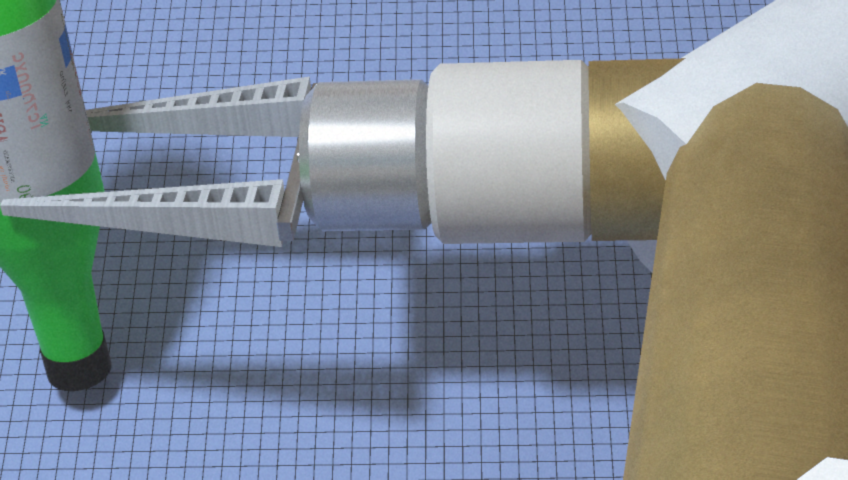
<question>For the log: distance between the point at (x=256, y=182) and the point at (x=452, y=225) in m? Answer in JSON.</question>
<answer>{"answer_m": 0.080}</answer>
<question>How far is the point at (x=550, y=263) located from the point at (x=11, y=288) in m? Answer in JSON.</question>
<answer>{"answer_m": 0.266}</answer>
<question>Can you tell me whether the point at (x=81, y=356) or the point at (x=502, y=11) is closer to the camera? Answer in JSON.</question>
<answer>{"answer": "point at (x=81, y=356)"}</answer>
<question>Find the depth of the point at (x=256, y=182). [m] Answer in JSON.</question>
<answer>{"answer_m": 0.652}</answer>
